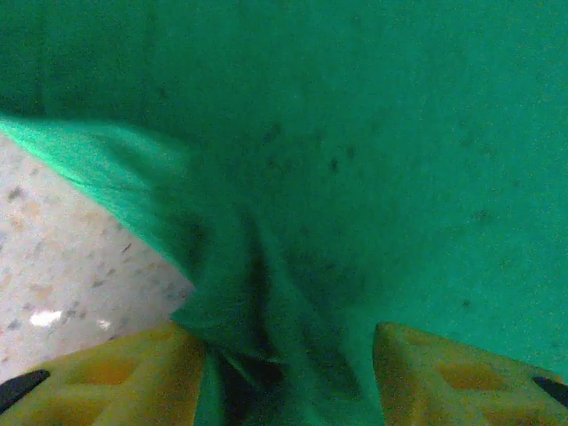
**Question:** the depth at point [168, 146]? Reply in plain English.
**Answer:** It's roughly 0.078 metres from the lens.

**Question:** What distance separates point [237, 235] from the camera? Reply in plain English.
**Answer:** Approximately 0.086 metres.

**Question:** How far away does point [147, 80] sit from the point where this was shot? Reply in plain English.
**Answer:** About 0.079 metres from the camera.

